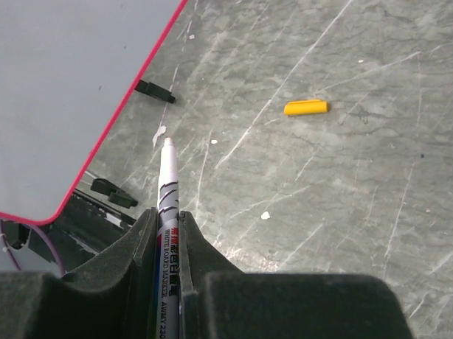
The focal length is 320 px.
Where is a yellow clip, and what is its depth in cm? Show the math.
Location: (312, 106)
Opposite edges: (284, 108), (327, 106)
Apparent size = sqrt((327 - 284)^2 + (108 - 106)^2) = 43 px
Actual size: about 4.2 cm
Depth = focal length * actual size / apparent size = 320 * 4.2 / 43 = 31.3 cm
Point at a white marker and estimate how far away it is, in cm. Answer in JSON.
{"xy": [167, 267], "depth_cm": 10.8}
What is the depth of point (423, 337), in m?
0.277
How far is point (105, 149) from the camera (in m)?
0.482
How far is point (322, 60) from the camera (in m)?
0.330
